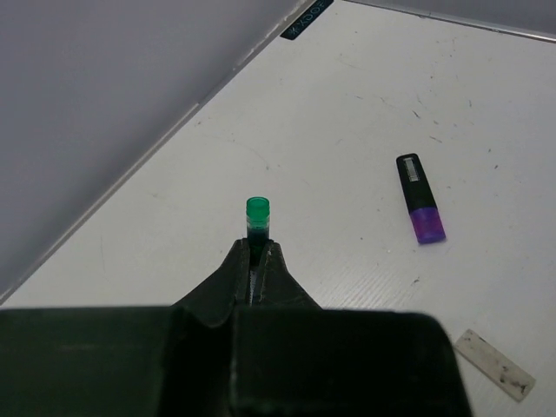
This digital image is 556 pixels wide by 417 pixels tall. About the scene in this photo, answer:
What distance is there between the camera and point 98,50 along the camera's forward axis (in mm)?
427

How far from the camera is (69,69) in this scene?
1.360ft

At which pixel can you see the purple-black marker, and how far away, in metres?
(419, 209), 0.340 metres

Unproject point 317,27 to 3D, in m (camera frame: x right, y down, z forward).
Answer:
(0.075, -0.301, 0.553)

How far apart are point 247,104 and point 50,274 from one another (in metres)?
0.369

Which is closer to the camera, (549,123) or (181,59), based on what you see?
(549,123)

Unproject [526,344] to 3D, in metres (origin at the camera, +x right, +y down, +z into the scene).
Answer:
(0.208, 0.108, 0.275)

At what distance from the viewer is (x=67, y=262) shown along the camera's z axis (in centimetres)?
46.9

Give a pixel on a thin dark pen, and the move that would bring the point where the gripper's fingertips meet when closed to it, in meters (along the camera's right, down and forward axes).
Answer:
(258, 211), offset (0.000, -0.017, -0.009)

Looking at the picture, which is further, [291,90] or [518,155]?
[291,90]

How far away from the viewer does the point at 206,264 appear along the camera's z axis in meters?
0.402

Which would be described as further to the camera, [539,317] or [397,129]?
[397,129]

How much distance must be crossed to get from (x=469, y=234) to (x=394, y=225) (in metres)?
0.070

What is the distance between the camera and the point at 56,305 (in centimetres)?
44.1

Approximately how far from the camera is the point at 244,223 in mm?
413

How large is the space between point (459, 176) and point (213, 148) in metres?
0.317

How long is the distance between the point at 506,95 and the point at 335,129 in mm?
196

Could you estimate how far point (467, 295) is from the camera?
0.304 meters

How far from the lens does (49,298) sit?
449mm
